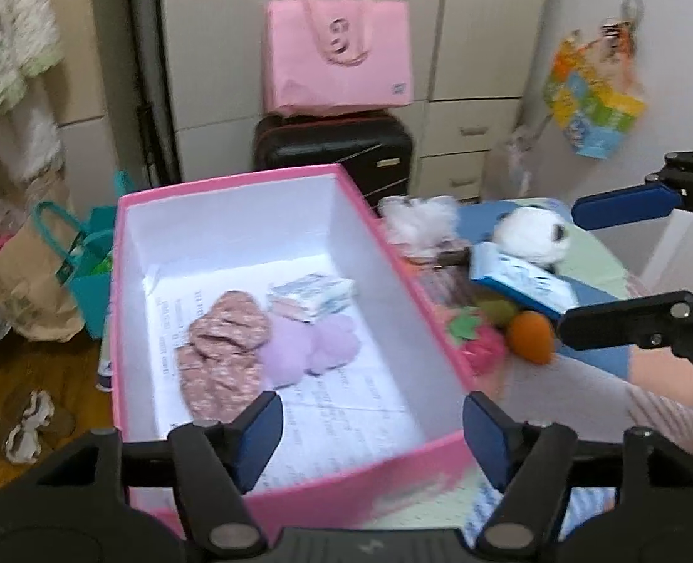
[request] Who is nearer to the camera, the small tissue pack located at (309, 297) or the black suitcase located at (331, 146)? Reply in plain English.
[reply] Of the small tissue pack located at (309, 297) and the black suitcase located at (331, 146), the camera is closer to the small tissue pack.
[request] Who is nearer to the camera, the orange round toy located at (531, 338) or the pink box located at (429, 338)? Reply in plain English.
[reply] Checking the orange round toy located at (531, 338) against the pink box located at (429, 338), the one with less depth is the pink box.
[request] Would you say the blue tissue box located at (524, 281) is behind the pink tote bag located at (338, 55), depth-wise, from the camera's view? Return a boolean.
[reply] False
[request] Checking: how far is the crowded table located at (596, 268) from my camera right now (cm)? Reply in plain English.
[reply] Measured from the camera, the crowded table located at (596, 268) is 51.6 cm away.
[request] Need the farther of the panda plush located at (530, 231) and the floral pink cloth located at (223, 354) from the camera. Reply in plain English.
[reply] Ranking the panda plush located at (530, 231) and the floral pink cloth located at (223, 354) by depth, the farther comes out as the panda plush.
